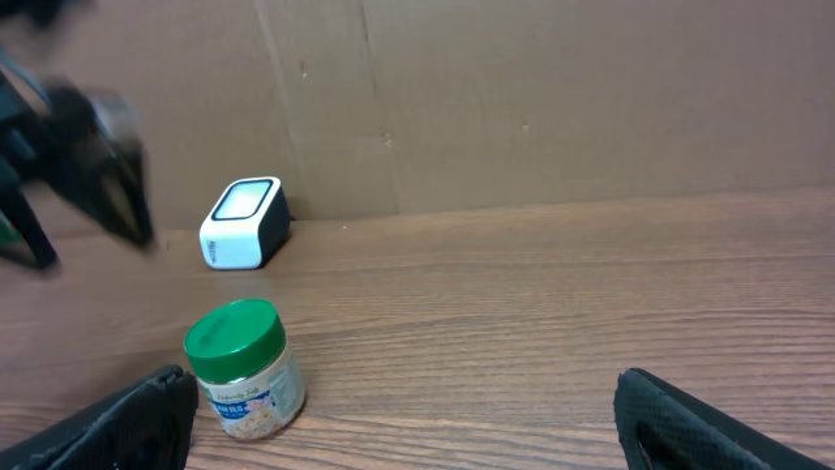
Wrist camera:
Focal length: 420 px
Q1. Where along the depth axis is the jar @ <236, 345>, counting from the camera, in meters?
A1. 0.283 m.

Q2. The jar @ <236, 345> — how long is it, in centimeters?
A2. 9.9 cm.

